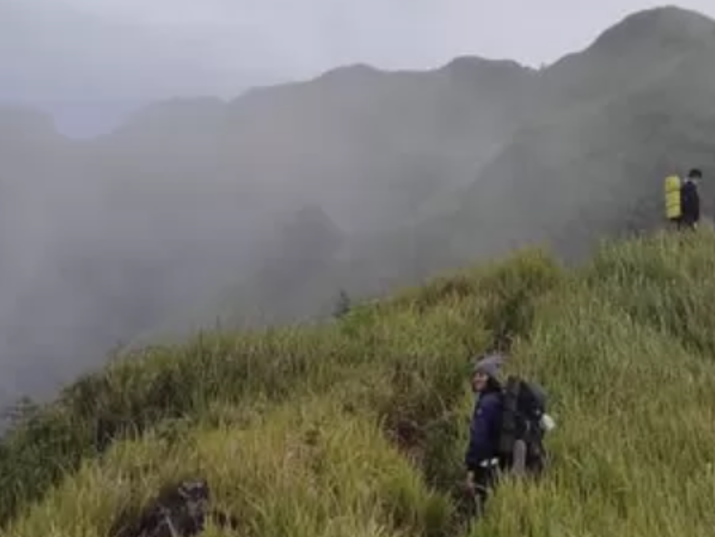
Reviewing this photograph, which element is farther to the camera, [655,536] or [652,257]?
[652,257]

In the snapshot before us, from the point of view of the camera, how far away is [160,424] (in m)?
10.3

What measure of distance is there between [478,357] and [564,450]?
3637 millimetres

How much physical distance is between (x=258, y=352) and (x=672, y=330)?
4690 mm

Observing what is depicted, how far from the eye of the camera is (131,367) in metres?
13.0

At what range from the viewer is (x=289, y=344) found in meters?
13.0

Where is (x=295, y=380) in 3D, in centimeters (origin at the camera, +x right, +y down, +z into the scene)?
(-63, 115, 1171)

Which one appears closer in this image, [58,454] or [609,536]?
[609,536]

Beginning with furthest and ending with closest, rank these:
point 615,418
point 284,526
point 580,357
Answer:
point 580,357, point 615,418, point 284,526

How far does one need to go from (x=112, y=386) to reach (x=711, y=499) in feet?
24.0

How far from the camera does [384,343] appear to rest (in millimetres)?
12695

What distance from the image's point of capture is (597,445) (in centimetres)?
843

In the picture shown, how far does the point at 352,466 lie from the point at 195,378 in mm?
5192

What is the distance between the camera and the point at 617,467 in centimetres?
789

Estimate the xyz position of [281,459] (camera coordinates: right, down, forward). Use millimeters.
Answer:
(-507, 1272, 7562)

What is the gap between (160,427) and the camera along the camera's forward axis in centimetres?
998

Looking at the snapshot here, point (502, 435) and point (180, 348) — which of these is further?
point (180, 348)

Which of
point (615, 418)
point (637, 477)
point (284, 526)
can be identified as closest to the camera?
point (284, 526)

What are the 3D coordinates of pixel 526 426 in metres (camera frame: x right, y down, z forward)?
(1.18, 1.10, 7.85)

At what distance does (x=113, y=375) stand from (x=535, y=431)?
21.1ft

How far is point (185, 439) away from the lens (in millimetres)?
9070

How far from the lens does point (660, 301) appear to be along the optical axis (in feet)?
43.4

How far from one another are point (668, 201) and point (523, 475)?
36.2 feet
